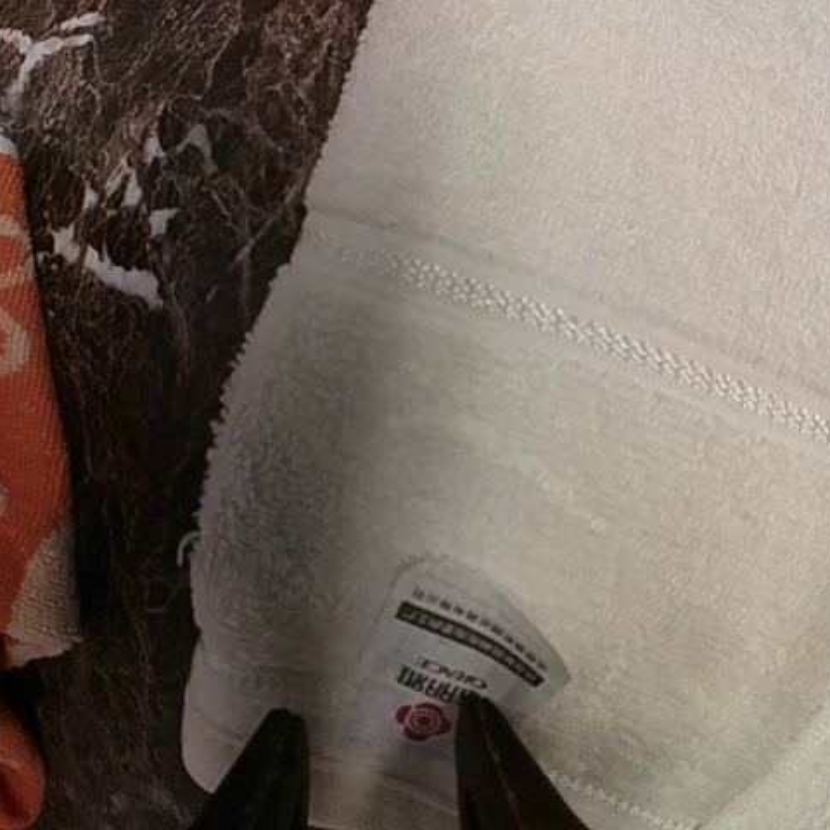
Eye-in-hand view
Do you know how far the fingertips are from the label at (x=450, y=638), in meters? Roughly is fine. 0.02 m
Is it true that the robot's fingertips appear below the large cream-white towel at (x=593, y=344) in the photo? Yes
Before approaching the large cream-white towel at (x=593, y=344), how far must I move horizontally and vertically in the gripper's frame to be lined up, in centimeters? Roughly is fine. Right: 3 cm, up: 7 cm
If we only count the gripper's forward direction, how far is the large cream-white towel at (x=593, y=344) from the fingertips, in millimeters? 10 mm
